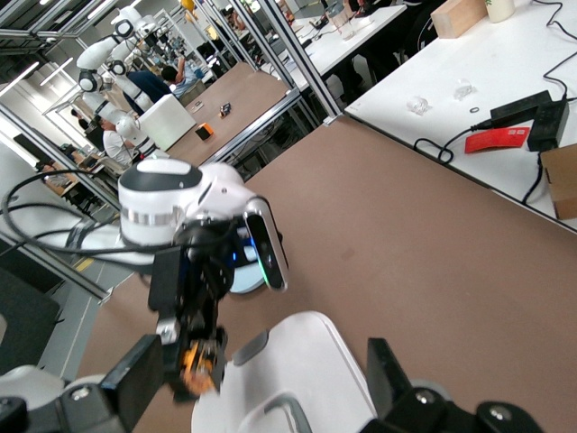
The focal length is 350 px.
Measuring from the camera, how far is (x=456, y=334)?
1.633ft

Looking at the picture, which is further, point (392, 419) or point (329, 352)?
point (329, 352)

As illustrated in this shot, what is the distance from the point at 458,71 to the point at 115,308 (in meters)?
1.354

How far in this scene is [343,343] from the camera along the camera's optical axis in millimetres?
414

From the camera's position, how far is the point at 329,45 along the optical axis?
81.74 inches

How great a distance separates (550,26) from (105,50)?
1955 mm

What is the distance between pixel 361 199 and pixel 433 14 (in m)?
0.788

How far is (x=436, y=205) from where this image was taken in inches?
27.26

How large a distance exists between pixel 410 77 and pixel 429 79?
0.102 meters

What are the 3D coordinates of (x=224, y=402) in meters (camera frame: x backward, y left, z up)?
(-0.438, 0.084, -0.234)

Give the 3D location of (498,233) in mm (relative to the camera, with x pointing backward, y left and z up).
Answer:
(-570, -342, -25)

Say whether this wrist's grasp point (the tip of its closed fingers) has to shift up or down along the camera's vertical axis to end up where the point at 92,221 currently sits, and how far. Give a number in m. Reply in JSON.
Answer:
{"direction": "up", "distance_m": 0.055}

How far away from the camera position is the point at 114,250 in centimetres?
41.7

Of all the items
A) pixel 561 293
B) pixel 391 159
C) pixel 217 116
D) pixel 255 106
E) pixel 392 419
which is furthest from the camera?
pixel 217 116

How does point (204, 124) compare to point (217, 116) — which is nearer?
point (204, 124)

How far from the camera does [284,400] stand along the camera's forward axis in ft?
1.290

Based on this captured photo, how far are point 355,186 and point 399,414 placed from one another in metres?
0.827

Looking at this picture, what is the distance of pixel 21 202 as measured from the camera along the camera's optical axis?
0.484 metres

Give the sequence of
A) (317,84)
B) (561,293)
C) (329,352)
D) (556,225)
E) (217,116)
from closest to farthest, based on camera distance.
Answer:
(329,352) → (561,293) → (556,225) → (317,84) → (217,116)

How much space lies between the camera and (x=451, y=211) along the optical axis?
2.165ft

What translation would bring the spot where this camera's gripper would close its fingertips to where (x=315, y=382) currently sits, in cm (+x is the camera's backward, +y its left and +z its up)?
(-22.4, -3.8, -12.4)

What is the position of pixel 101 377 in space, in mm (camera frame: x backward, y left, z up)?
(-957, 524, -442)

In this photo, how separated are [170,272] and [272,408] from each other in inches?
7.69

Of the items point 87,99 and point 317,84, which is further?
point 87,99

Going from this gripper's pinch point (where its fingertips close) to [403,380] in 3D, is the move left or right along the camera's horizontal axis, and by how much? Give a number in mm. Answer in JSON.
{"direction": "right", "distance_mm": 48}

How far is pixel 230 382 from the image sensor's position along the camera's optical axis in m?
0.453

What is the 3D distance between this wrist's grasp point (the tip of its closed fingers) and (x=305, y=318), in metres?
0.309
